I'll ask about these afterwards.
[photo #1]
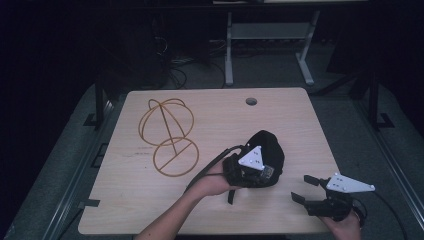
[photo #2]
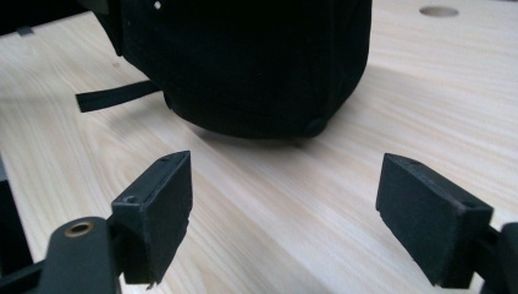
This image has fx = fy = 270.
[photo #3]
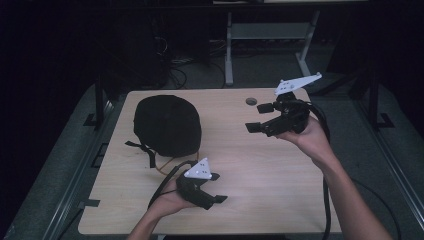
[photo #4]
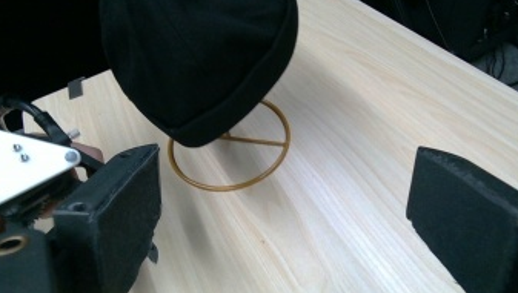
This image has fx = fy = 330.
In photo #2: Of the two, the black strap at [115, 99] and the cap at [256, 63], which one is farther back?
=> the black strap
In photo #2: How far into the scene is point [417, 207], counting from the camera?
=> about 77mm
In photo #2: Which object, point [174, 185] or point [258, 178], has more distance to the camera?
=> point [258, 178]
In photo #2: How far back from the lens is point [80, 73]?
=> about 337mm
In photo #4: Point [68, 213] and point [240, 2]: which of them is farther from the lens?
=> point [240, 2]
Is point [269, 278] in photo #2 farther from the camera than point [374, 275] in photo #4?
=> no
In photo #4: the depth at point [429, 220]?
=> about 92mm
